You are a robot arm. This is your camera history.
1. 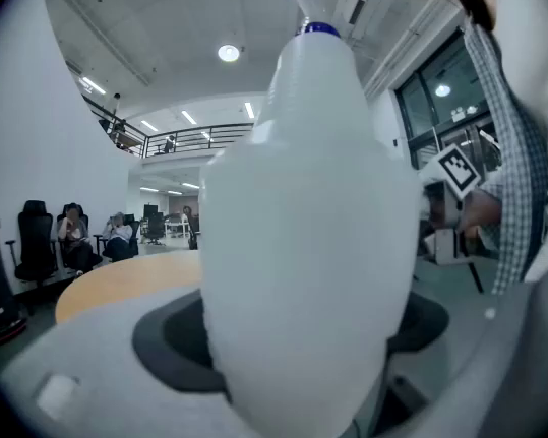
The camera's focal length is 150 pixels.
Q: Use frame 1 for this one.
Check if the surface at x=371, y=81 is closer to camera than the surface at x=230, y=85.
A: yep
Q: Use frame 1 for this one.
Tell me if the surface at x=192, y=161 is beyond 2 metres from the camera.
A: yep
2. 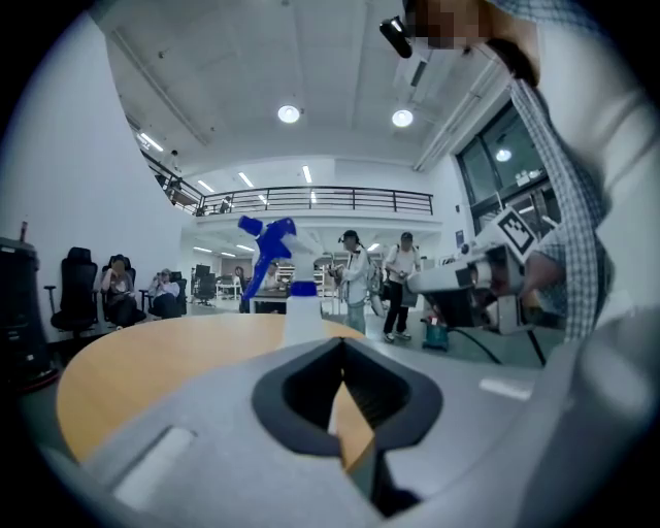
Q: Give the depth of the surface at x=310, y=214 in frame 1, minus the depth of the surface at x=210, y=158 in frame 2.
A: -3.26 metres
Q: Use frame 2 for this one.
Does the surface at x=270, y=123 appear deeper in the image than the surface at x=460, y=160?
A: yep
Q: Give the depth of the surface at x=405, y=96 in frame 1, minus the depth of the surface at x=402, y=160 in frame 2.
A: -1.35 metres
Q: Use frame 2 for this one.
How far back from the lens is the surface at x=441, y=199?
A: about 3.15 metres
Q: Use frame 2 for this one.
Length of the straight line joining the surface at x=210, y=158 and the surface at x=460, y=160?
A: about 6.52 metres
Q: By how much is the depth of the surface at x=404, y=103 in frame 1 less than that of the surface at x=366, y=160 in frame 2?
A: 1.49 metres
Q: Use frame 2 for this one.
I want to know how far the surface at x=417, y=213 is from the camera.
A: about 3.37 metres
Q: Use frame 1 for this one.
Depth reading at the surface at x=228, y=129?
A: about 3.67 metres
